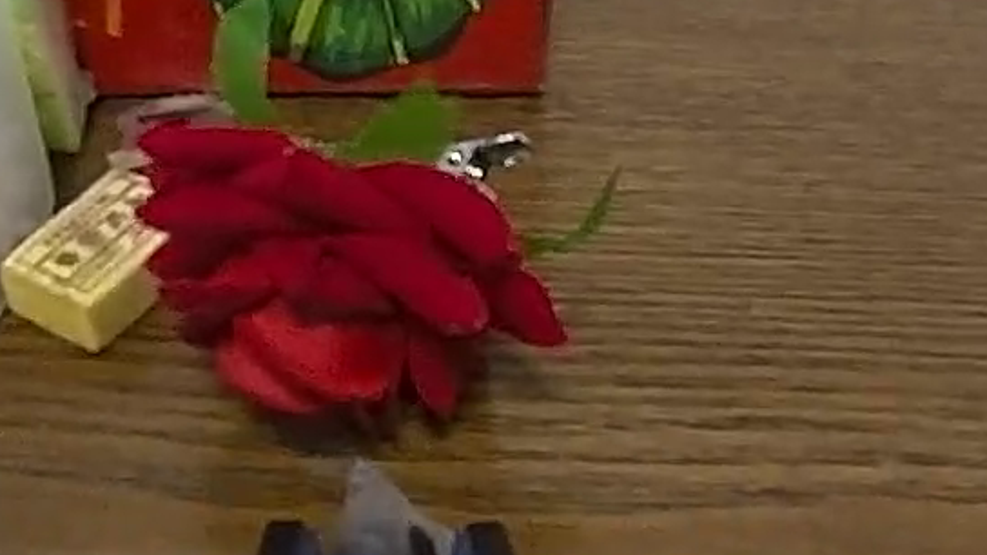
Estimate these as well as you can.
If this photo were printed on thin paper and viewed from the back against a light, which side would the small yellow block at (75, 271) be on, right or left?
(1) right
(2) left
(1) right
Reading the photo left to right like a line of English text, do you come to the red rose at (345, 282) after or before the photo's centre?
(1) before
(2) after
(1) before
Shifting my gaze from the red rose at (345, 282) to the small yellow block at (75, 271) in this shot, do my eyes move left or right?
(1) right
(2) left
(2) left
